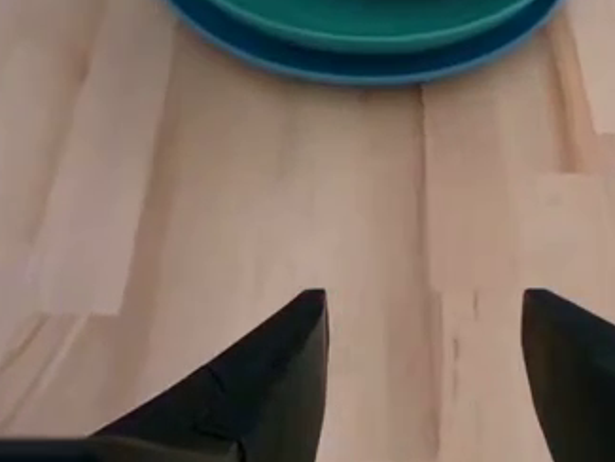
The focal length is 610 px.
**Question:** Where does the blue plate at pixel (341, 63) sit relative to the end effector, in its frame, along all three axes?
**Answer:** Left 0.030 meters; up 0.013 meters; forward 0.230 meters

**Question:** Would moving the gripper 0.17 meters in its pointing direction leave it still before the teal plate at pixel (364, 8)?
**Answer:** Yes

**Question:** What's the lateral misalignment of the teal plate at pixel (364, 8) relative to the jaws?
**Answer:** Left 0.019 meters

